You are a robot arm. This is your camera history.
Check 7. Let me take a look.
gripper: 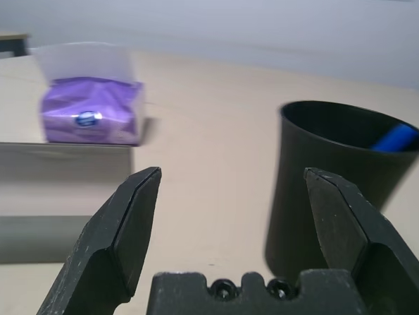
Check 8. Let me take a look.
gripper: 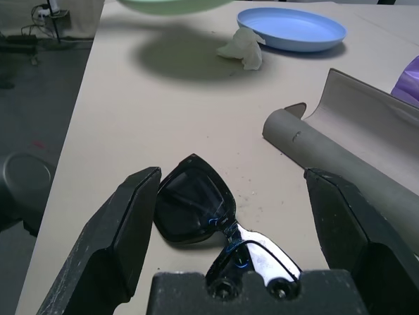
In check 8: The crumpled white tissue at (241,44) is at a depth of 38 cm.
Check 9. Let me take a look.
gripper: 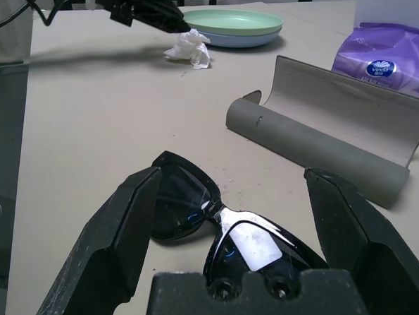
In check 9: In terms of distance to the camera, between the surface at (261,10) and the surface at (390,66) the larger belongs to the surface at (261,10).
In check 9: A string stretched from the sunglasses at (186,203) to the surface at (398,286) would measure 12 cm.
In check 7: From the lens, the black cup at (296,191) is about 16 cm away.
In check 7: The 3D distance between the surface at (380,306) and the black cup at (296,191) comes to 9 cm.
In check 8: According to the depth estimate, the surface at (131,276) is 9 cm from the camera.
